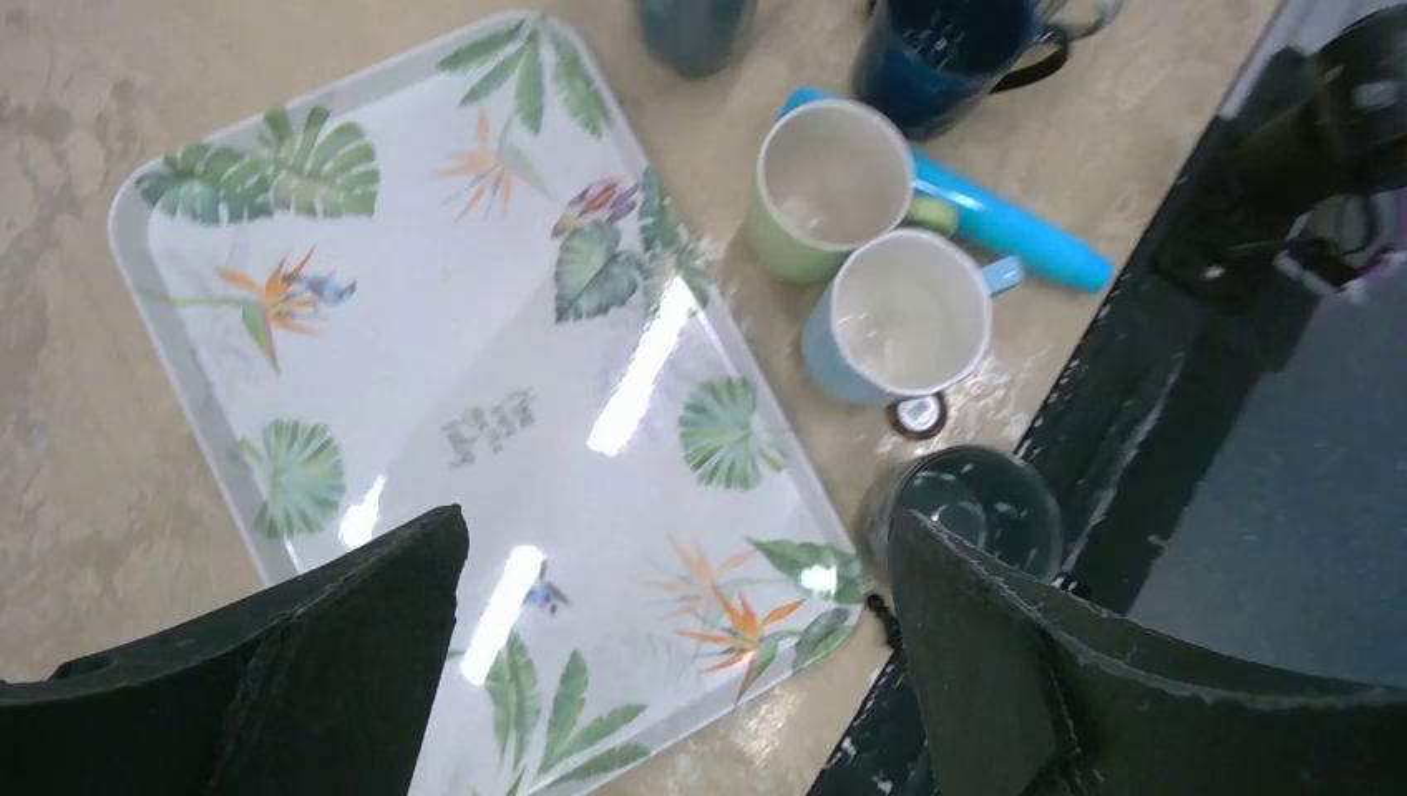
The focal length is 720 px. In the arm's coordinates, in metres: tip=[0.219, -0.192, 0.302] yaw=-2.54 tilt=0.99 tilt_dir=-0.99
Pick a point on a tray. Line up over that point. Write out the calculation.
Tray: at (448, 382)
Where the gripper would land: (680, 515)
Error right in the image ≈ -0.141 m
Error up in the image ≈ 0.077 m
Image right, in the arm's axes = (cos(yaw), sin(yaw)) = (cos(-2.54), sin(-2.54)) = (-0.824, -0.566)
Image up, in the arm's axes = (-sin(yaw), cos(yaw)) = (0.566, -0.824)
Move = error right × image right + error up × image up = -0.141 × (-0.824, -0.566) + 0.077 × (0.566, -0.824) = (0.160, 0.016) m
Goal = tip + move = (0.219, -0.192) + (0.160, 0.016) = (0.379, -0.176) m
Distance to move = √(0.160² + 0.016²) = 0.161 m
Lined up already (within 0.02 m)? 0.161 ≥ 0.02, so no
